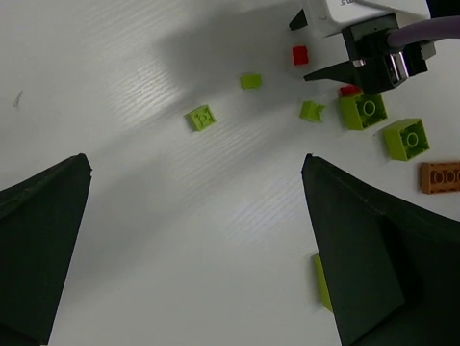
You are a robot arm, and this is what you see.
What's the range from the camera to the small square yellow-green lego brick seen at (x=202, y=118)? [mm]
299 mm
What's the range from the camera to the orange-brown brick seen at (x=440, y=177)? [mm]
384 mm
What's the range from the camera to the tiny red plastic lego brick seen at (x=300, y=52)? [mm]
333 mm
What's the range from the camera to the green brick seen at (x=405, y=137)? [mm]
354 mm
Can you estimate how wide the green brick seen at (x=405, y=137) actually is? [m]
0.04 m
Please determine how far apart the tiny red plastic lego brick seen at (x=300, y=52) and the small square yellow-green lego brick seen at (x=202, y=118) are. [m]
0.11 m
